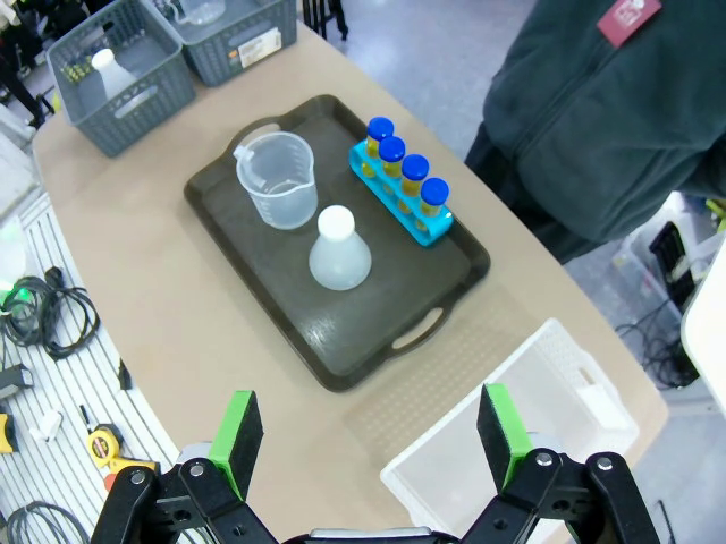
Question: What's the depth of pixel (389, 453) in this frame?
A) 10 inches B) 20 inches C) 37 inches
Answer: B)

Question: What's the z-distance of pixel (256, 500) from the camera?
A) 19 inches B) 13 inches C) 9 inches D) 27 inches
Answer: A)

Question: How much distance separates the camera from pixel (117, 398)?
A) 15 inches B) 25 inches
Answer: B)

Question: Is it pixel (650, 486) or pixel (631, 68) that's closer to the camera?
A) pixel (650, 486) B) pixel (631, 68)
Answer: B)

